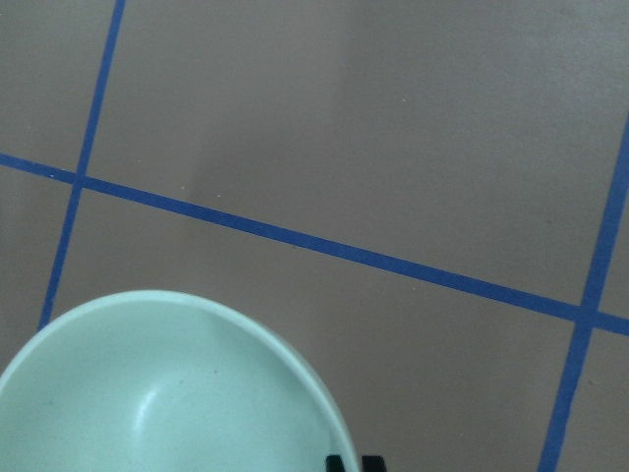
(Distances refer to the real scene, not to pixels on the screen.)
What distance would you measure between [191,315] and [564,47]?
11.11 inches

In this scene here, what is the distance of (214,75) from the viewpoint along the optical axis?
35.8cm

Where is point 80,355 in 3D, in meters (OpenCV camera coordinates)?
(-0.097, 0.050, 0.187)

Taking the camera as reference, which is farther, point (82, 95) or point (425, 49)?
point (82, 95)

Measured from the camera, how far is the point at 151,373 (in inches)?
7.56

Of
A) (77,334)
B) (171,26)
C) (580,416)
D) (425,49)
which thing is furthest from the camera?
(171,26)

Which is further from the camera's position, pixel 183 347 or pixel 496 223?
pixel 496 223

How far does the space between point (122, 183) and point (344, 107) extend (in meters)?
0.19

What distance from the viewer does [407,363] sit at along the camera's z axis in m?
0.31

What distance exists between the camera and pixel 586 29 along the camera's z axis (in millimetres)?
289

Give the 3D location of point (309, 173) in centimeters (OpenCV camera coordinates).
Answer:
(-0.4, -4.5, 33.3)

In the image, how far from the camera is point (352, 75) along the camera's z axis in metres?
0.33

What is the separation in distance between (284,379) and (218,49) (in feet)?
0.90

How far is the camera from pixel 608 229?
28.0cm

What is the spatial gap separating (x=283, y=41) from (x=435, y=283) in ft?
0.69

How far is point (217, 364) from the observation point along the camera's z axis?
0.19m

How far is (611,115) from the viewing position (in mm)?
283

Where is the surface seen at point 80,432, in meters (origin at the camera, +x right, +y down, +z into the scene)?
(-0.097, 0.082, 0.187)

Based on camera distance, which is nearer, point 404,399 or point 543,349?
point 543,349

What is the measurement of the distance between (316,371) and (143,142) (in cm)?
22.9

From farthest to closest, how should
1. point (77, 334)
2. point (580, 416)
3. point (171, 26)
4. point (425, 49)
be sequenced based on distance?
1. point (171, 26)
2. point (425, 49)
3. point (580, 416)
4. point (77, 334)

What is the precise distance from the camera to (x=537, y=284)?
29.0cm

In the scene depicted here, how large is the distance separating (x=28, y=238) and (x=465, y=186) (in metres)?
0.37
